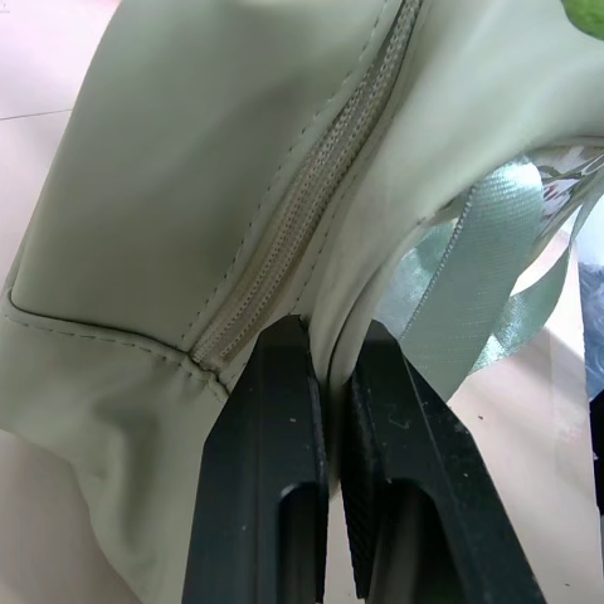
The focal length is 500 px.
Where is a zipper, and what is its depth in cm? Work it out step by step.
Location: (242, 315)
Edges: (209, 367), (412, 28)
Apparent span = sqrt((412 - 209)^2 + (367 - 28)^2) = 395 px
Real span: about 7.4 cm
Distance from the camera = focal length * real span / apparent span = 500 * 7.4 / 395 = 9.4 cm
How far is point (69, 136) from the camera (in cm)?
9.1
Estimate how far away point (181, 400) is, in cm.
11.4
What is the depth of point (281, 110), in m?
0.09
